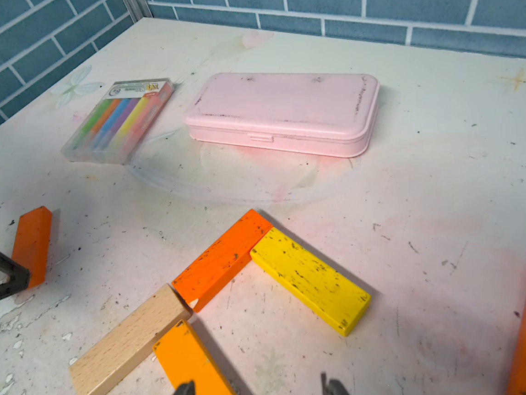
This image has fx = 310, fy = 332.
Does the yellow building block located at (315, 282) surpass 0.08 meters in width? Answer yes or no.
No.
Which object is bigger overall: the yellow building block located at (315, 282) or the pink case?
The pink case.
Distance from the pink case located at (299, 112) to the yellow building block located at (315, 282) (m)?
0.161 meters.
